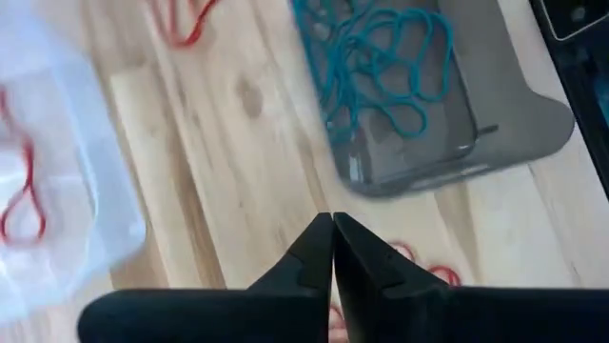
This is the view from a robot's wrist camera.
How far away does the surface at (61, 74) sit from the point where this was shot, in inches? Its depth is about 10.1 in.
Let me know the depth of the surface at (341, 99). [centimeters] The depth is 25.2 cm.
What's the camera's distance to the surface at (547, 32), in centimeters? Looks like 24.8 cm.
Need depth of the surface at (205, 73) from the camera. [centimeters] Its depth is about 25.6 cm.
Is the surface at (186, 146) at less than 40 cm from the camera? yes
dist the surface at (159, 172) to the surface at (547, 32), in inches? About 13.3 in apart.
